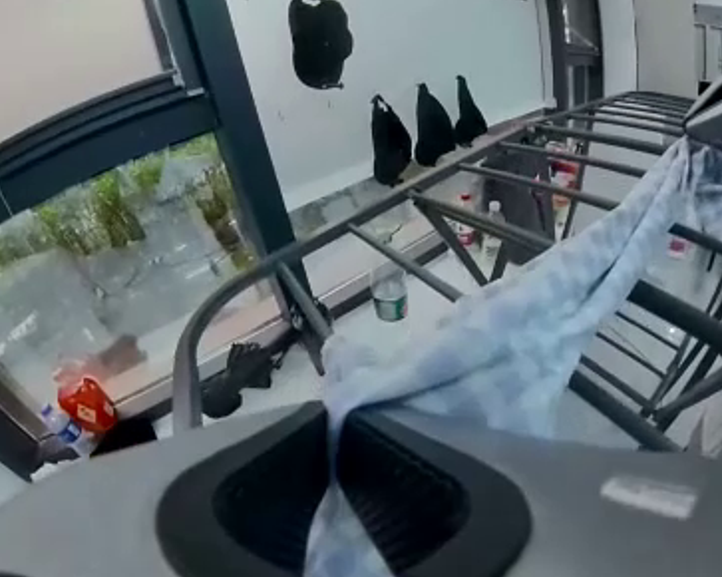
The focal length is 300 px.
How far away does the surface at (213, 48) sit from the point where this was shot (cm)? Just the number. 40.1
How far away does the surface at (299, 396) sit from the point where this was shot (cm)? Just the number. 73.3
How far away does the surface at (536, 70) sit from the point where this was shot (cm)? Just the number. 118.8
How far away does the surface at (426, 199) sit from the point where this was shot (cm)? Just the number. 41.8
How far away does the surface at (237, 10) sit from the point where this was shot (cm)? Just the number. 45.6
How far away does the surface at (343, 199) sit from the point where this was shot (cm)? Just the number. 84.4
